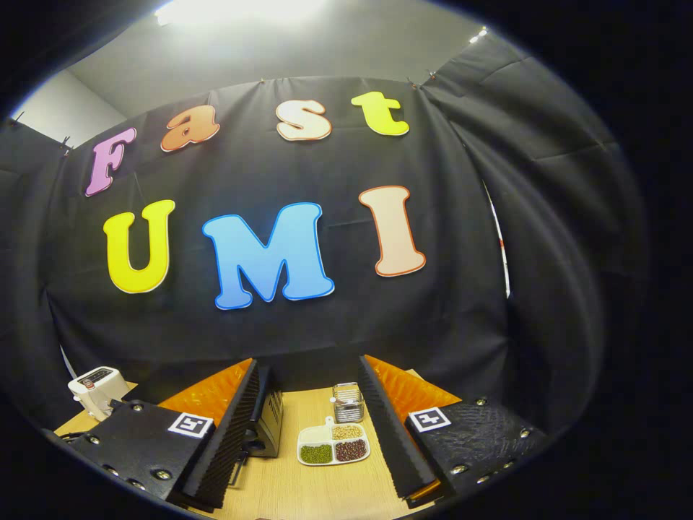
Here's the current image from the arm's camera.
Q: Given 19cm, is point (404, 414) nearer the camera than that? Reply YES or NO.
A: YES
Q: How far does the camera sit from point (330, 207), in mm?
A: 662mm
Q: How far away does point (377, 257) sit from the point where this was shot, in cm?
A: 68.6cm
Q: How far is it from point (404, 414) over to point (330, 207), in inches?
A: 25.2in
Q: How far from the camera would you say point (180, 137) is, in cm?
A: 55.2cm
